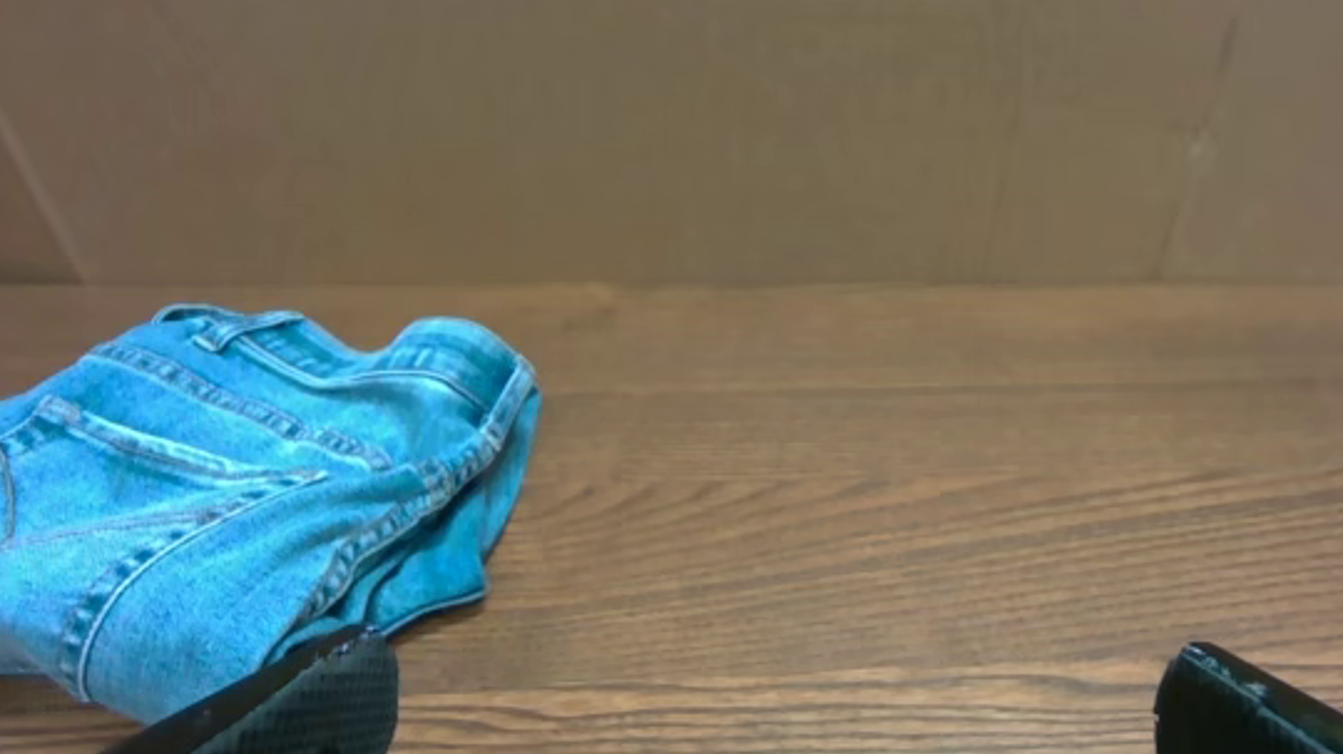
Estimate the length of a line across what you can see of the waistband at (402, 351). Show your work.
Real size ≈ 18.1 cm
Edge pixels: (175, 306), (528, 377)
Size in pixels = √((528 − 175)² + (377 − 306)²) = 360 px
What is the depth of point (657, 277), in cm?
61.2
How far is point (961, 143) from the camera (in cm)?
57.7
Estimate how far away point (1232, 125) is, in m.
0.589
